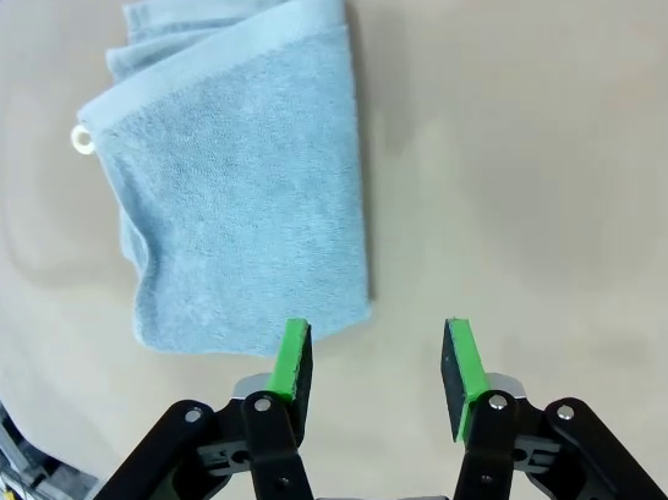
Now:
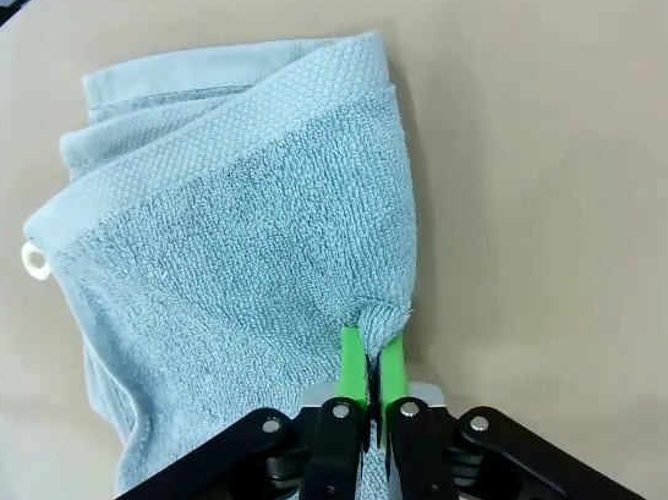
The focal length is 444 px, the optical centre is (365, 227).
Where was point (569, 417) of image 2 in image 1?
[469, 264]
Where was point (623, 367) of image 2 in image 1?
[508, 230]
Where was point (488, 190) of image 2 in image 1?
[410, 94]
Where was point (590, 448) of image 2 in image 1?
[487, 292]
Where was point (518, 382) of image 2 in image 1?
[430, 231]
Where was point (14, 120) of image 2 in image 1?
[60, 38]
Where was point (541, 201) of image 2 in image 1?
[446, 103]
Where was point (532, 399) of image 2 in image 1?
[441, 245]
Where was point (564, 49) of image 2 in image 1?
[471, 1]
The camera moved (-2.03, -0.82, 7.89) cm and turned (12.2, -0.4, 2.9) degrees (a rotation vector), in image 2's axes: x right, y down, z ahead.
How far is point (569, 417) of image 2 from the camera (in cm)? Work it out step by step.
In image 1: (469, 264)
Lens distortion: too large to triangulate
Depth by eye ≈ 15.5 cm
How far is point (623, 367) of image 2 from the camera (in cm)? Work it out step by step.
In image 1: (508, 230)
Lens distortion: too large to triangulate
Depth by eye ≈ 14.7 cm
